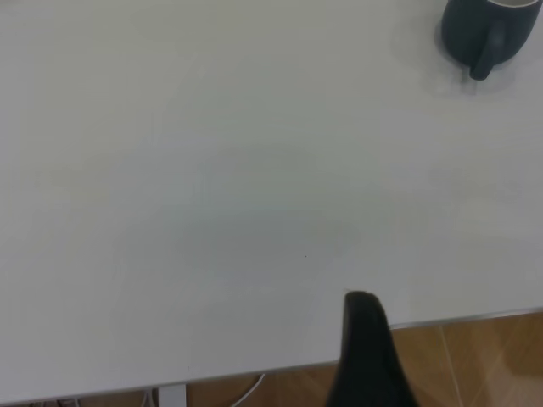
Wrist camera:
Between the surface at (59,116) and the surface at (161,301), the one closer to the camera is the surface at (161,301).
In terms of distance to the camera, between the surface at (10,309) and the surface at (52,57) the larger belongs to the surface at (52,57).
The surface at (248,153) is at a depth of 51.2 centimeters.
